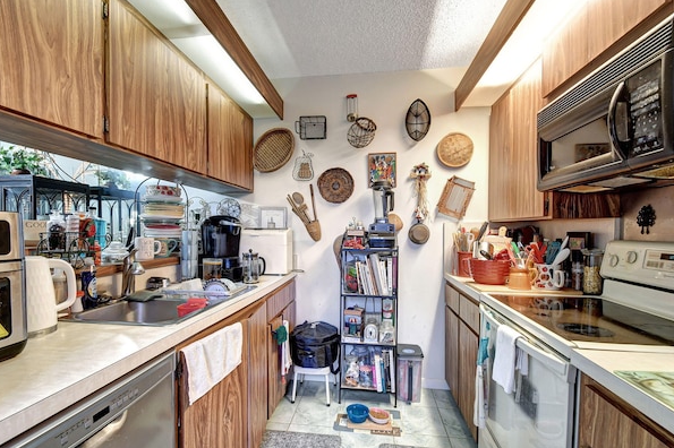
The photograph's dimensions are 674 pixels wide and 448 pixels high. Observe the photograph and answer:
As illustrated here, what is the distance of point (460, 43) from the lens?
2.10 meters

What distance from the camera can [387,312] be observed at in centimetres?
228

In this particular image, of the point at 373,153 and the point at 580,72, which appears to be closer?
the point at 580,72

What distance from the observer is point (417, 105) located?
2442 mm

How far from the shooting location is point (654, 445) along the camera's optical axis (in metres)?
0.64

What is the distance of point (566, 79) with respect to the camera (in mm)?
1379

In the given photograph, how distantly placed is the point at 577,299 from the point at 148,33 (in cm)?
239

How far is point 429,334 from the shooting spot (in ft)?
8.08

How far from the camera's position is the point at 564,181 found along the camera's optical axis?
134cm

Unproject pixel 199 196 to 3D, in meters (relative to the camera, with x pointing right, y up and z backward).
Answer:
(-1.21, 0.25, -2.58)

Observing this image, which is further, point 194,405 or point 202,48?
point 202,48

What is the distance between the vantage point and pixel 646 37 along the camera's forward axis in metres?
0.92

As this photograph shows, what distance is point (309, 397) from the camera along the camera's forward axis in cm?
226

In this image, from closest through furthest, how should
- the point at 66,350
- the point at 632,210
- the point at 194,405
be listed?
the point at 66,350
the point at 194,405
the point at 632,210

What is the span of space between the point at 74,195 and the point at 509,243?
2.83m

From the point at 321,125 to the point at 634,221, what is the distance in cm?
207

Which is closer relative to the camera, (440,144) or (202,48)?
(202,48)

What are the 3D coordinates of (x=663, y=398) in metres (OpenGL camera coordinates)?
(0.67, -0.36, -0.64)

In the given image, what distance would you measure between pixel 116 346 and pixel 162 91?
3.84 feet

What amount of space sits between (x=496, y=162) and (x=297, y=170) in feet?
5.10

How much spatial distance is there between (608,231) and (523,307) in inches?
30.5

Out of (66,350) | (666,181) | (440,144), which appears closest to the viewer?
(66,350)

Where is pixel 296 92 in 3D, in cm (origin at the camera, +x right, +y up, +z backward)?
(-36, 115, -256)
